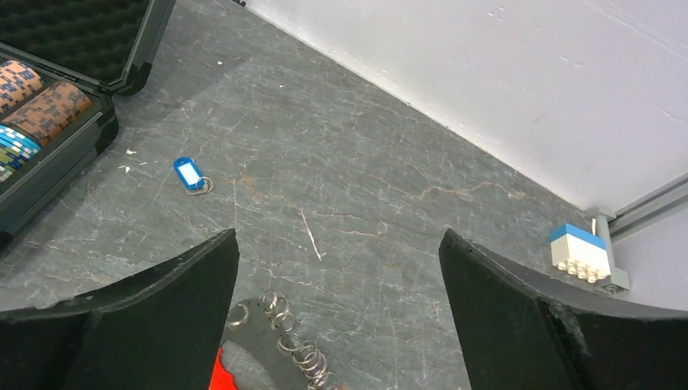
Find the left/right offset of the black case seen at (87, 41) relative to the tips of the gripper.
287 mm to the left
Along the line the hand is pointing, how far ahead of the fingertips does the black case seen at (87, 41) lie?
303 mm
